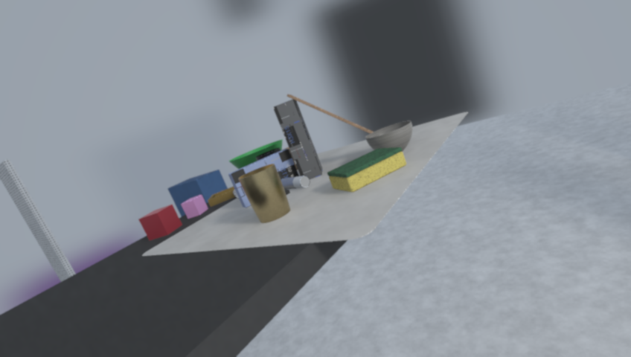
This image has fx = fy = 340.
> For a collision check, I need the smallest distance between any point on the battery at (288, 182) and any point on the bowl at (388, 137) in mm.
120
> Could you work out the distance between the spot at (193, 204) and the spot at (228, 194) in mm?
83
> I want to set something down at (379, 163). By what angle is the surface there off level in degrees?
87
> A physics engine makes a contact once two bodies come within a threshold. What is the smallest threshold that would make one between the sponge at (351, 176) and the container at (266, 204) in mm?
69
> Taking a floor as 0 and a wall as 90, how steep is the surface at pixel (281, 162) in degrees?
90
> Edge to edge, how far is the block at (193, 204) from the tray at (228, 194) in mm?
16
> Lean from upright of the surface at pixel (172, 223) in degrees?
0
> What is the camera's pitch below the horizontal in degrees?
11
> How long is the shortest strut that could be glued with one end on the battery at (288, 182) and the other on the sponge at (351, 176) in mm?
91
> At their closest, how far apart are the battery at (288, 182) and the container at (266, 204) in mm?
84
